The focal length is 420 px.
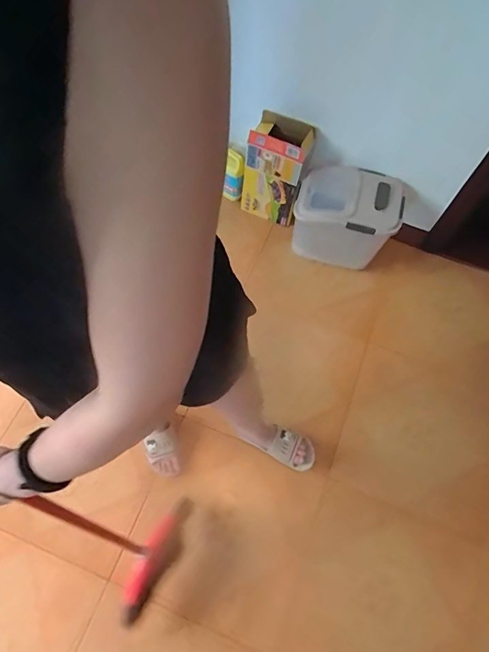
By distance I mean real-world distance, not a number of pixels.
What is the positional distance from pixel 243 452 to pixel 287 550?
0.304 metres

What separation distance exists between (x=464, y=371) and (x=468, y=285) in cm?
31.3

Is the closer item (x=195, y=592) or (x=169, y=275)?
(x=169, y=275)

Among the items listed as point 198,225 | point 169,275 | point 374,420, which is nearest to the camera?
point 198,225

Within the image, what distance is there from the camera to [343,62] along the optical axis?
1040 millimetres

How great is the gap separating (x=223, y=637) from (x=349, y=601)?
1.189ft

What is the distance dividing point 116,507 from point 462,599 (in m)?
1.006

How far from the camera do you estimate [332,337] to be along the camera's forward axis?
61.37 inches

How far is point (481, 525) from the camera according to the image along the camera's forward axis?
4.173 feet

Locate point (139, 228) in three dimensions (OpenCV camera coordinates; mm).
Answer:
(-48, -45, 193)

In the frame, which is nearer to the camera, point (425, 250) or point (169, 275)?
point (169, 275)

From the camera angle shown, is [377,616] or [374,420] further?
[374,420]

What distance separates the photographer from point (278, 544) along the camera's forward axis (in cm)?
124.0

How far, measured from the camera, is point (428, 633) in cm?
113.5

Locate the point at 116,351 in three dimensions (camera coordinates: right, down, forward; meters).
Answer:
(-0.089, 0.018, 0.292)

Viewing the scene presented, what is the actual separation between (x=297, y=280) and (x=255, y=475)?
71.7 centimetres

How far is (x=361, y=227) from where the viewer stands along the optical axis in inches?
52.18

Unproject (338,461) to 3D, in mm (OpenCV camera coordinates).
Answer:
(312, 450, 1393)

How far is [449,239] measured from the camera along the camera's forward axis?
61.95 inches

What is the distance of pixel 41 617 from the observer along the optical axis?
1114mm

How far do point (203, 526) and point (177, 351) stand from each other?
110.8 cm

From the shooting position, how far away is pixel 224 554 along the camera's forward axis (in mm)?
1217

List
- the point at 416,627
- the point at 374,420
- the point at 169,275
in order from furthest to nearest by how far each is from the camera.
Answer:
the point at 374,420 > the point at 416,627 > the point at 169,275
